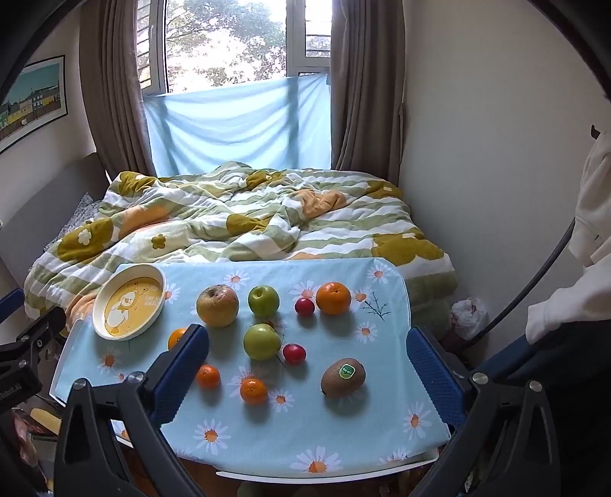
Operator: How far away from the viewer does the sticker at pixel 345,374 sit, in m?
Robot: That's 0.282 metres.
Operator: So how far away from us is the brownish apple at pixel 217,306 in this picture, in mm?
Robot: 338 millimetres from the camera.
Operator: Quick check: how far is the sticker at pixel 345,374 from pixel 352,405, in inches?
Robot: Roughly 2.1 inches.
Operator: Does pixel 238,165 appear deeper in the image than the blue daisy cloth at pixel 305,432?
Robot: yes
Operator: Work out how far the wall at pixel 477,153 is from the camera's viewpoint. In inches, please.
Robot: Approximately 23.9 inches.
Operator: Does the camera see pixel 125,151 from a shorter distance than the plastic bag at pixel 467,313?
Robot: no
